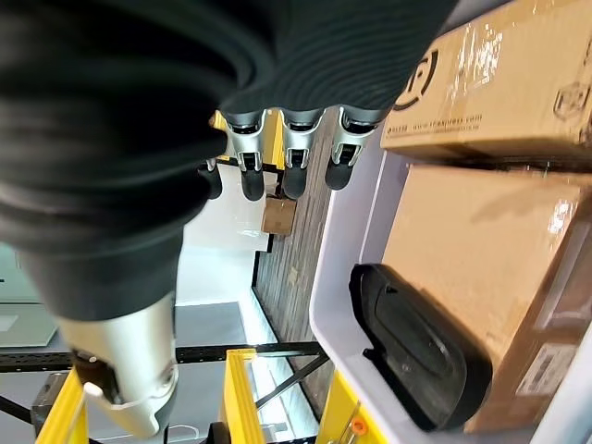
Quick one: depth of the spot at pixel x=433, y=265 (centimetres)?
36.6 cm.
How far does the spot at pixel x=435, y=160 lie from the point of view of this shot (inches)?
16.1 in.
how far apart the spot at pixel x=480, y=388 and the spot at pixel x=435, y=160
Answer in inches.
11.1 in.
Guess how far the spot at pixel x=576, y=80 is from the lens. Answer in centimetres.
22.0 cm.
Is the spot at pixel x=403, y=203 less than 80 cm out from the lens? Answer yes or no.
Yes.
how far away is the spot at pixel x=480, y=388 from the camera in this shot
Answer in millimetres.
283 mm.
